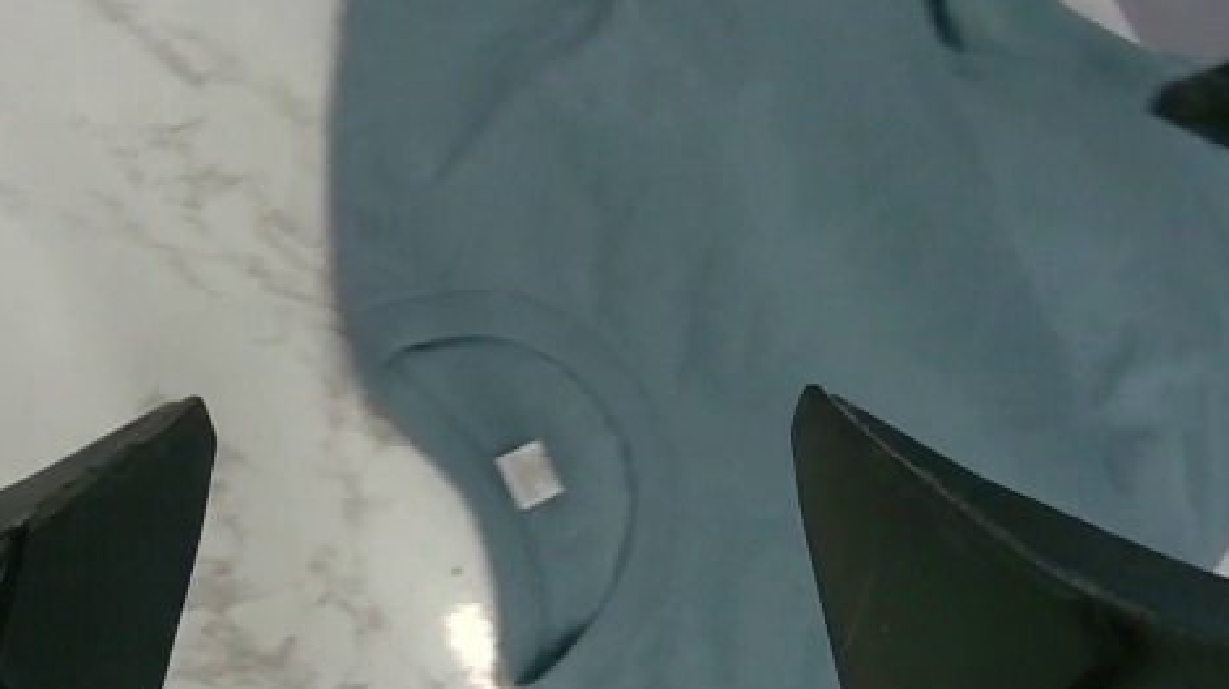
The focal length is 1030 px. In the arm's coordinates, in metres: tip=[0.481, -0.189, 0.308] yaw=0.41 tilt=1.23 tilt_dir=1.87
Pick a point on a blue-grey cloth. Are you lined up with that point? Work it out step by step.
Blue-grey cloth: at (692, 144)
Going straight down, the gripper lands at: (282, 570)
Error right in the image ≈ 0.197 m
Error up in the image ≈ 0.222 m
Image right, in the arm's axes = (cos(yaw), sin(yaw)) = (cos(0.41), sin(0.41)) = (0.917, 0.399)
Image up, in the arm's axes = (-sin(yaw), cos(yaw)) = (-0.399, 0.917)
Move = error right × image right + error up × image up = 0.197 × (0.917, 0.399) + 0.222 × (-0.399, 0.917) = (0.092, 0.282) m
Goal = tip + move = (0.481, -0.189) + (0.092, 0.282) = (0.573, 0.093) m
Length of the move = √(0.092² + 0.282²) = 0.297 m
Lined up (within 0.02 m)? 0.297 ≥ 0.02, so no
